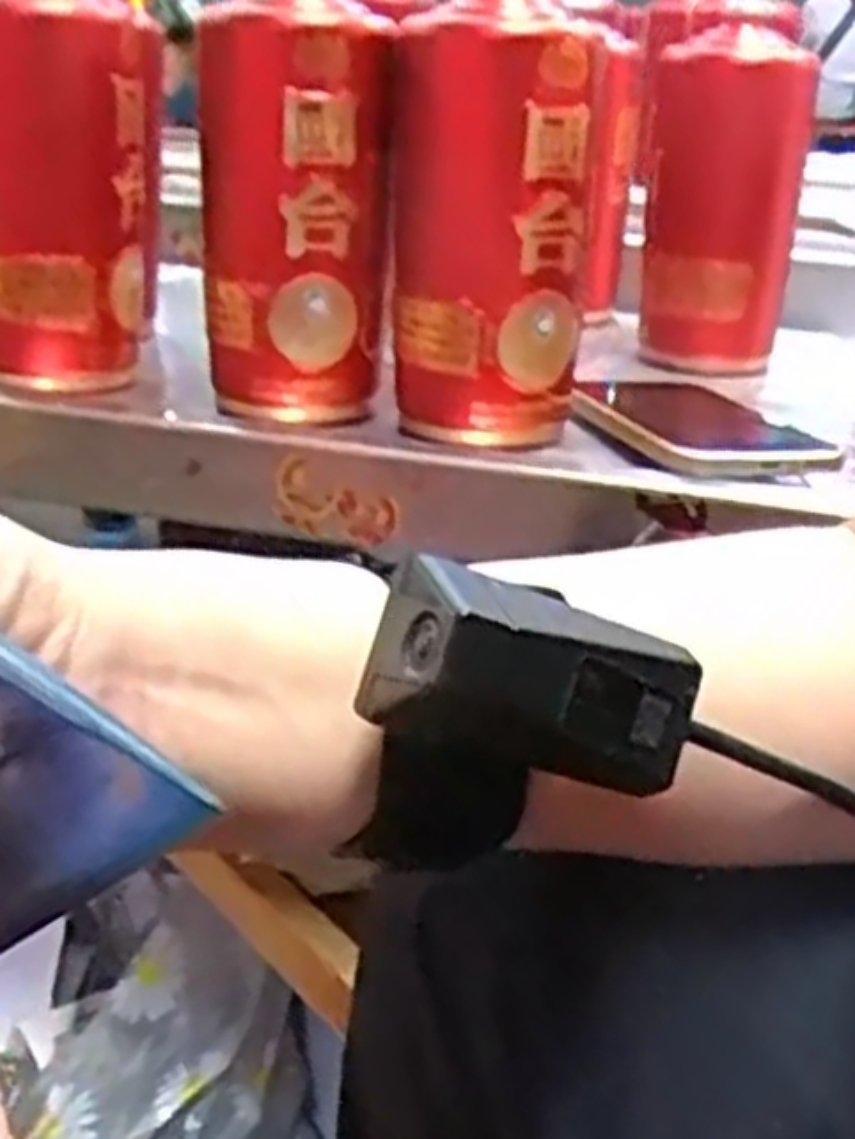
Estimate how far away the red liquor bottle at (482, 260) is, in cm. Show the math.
Edges: (499, 21), (474, 447)
True size ≈ 17.5 cm
Apparent size = √((499 − 474)² + (447 − 21)²) = 427 px
Focal length ≈ 1310 px
Distance = focal length × true size / apparent size = 1310 × 17.5 / 427 = 53.7 cm
